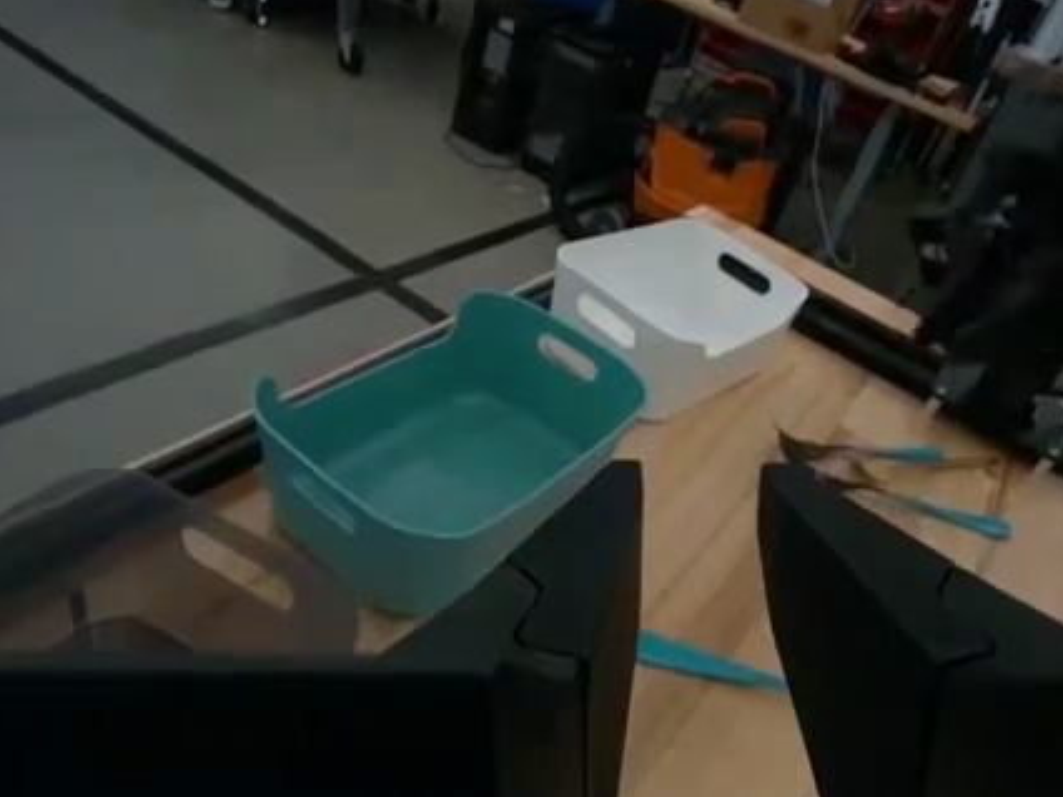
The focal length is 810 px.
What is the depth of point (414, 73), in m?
3.792
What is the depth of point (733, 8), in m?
2.929
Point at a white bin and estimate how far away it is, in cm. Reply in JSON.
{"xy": [675, 296], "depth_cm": 74.3}
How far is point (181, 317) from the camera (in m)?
1.868
